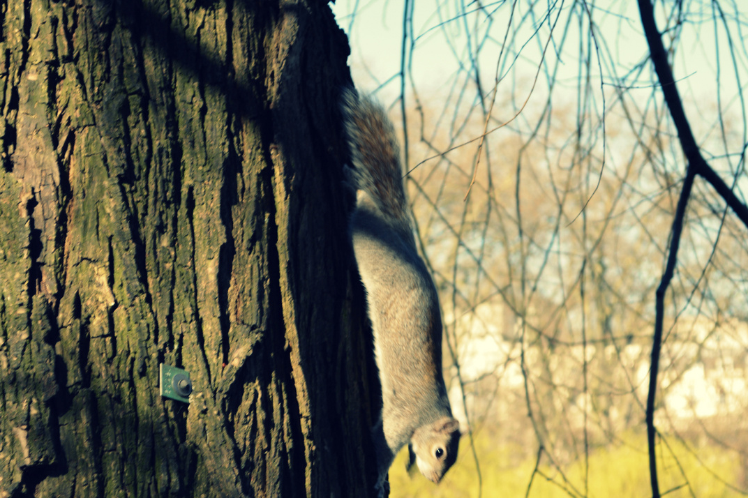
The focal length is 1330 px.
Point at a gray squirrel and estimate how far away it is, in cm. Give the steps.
Location: (397, 299)
Edge pixels: (356, 92), (435, 483)
Span in the image = sqrt((435 - 356)^2 + (483 - 92)^2) = 399 px
True span: about 41.0 cm
Distance from the camera = focal length * true span / span in the image = 1330 * 41.0 / 399 = 136.7 cm
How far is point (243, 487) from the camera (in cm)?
104.7
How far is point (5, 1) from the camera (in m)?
1.04
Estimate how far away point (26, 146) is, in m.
1.04
